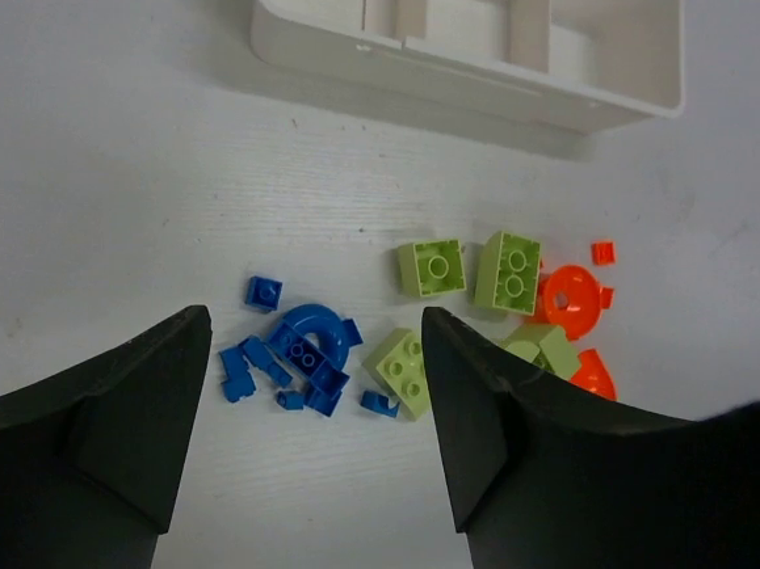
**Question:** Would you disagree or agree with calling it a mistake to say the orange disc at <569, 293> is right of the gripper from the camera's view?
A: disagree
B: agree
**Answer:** A

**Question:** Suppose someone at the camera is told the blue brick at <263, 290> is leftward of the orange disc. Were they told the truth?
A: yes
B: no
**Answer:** A

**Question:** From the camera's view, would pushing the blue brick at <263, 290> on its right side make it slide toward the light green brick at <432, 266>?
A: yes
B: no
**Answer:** B

